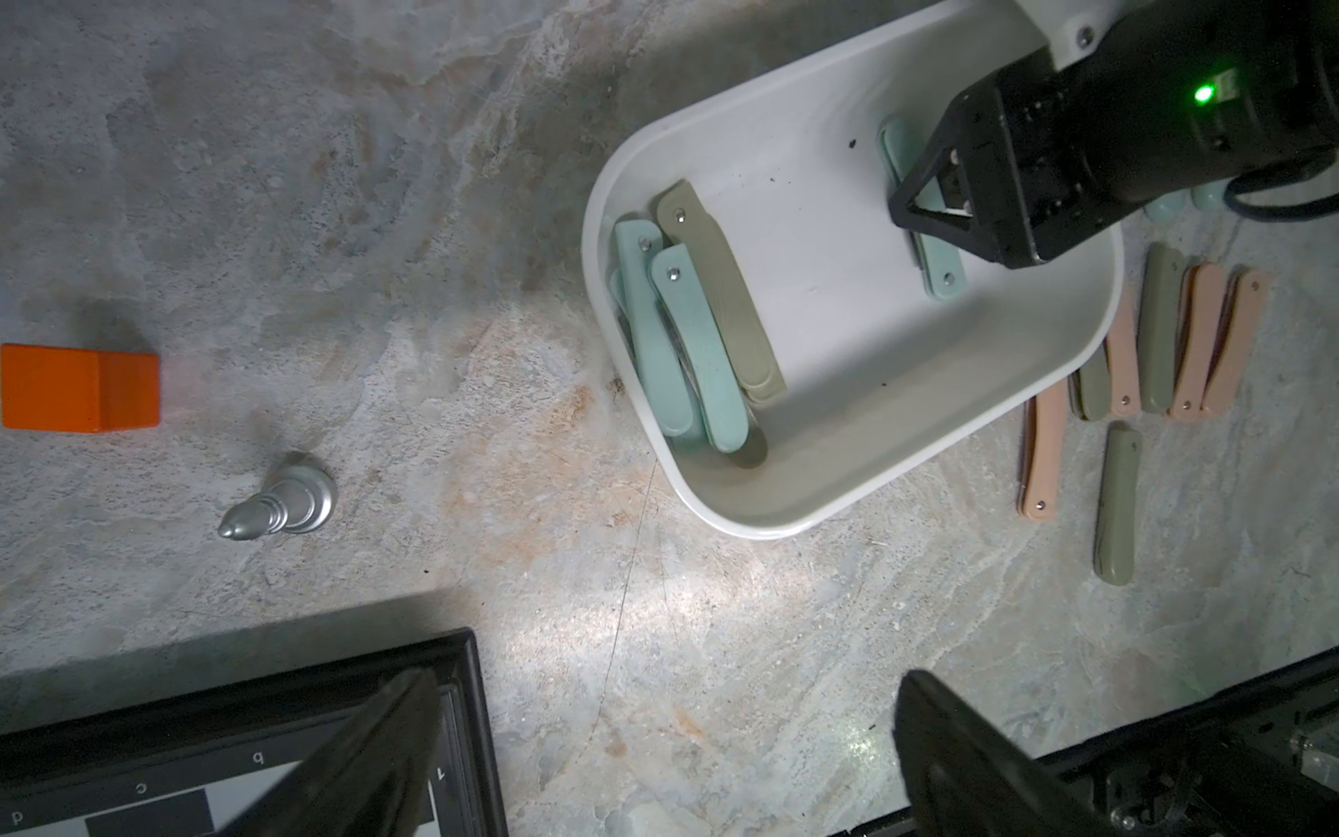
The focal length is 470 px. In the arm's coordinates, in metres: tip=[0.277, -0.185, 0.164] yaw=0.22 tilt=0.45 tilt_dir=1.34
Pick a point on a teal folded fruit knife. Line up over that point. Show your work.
Teal folded fruit knife: pixel (944, 278)
Where the gripper would land: (601, 508)
Error right in the image ≈ 0.197 m
Error up in the image ≈ 0.118 m
Image right, in the arm's axes = (cos(yaw), sin(yaw)) = (cos(0.22), sin(0.22)) = (0.976, 0.218)
Image up, in the arm's axes = (-sin(yaw), cos(yaw)) = (-0.218, 0.976)
Move = error right × image right + error up × image up = 0.197 × (0.976, 0.218) + 0.118 × (-0.218, 0.976) = (0.167, 0.158) m
New position = tip + move = (0.277, -0.185) + (0.167, 0.158) = (0.444, -0.027) m
Distance to move = √(0.167² + 0.158²) = 0.230 m
Lined up already (within 0.02 m)? 0.230 ≥ 0.02, so no
